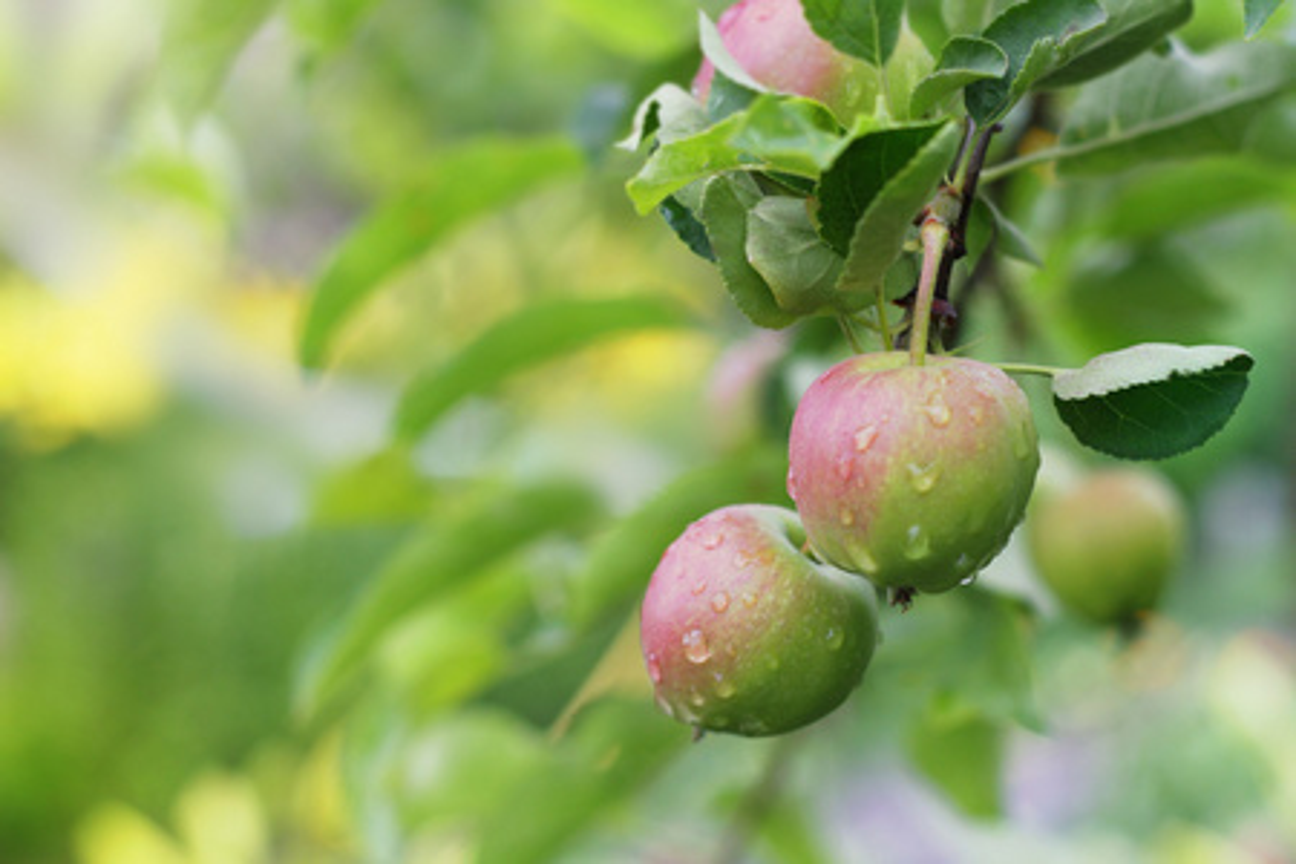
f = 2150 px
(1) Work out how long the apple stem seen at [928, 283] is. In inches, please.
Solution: about 1.2 inches
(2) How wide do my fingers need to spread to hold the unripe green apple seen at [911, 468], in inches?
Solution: about 1.9 inches
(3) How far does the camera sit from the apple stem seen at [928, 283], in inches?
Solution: about 16.7 inches
